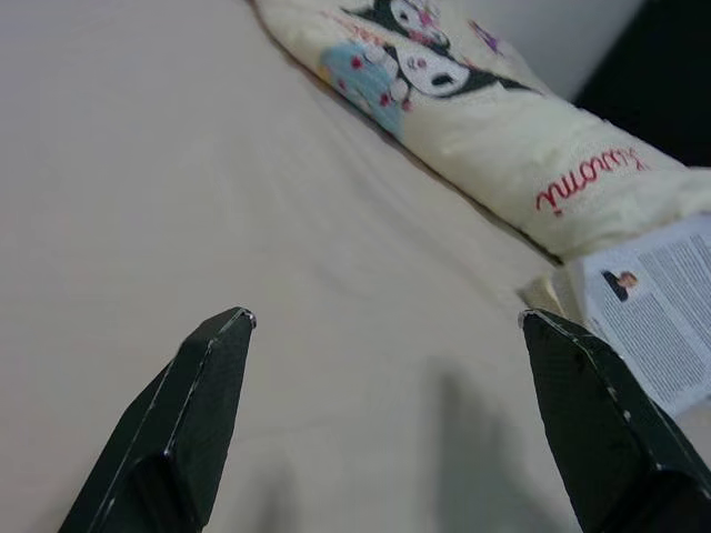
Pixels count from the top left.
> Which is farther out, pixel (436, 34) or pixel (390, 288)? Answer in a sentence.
Of pixel (436, 34) and pixel (390, 288), the more distant from the viewpoint is pixel (436, 34).
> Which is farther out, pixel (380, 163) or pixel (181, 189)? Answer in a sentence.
Of pixel (380, 163) and pixel (181, 189), the more distant from the viewpoint is pixel (380, 163).
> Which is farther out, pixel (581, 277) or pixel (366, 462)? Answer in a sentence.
Of pixel (581, 277) and pixel (366, 462), the more distant from the viewpoint is pixel (581, 277).
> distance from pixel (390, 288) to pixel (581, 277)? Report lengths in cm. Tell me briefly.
Straight-line distance, pixel (390, 288) to pixel (581, 277): 18.0 cm.
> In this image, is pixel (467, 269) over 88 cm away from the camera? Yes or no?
No.
